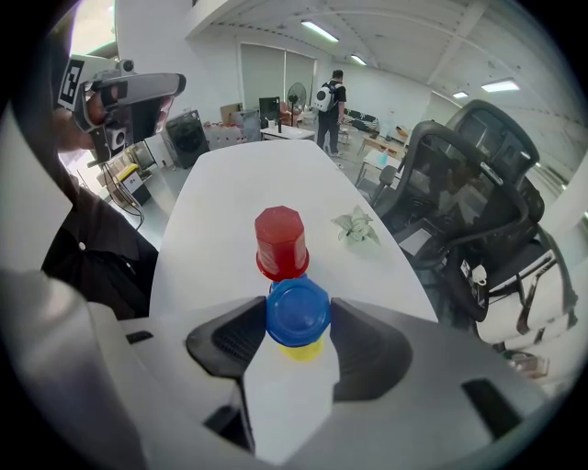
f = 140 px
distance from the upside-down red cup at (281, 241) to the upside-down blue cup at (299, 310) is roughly 5.8 centimeters
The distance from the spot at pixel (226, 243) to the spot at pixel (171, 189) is 239.9 centimeters.
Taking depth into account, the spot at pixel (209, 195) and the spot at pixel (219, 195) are 4.1 centimeters apart.
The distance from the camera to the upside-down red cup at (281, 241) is 12.1 centimeters.
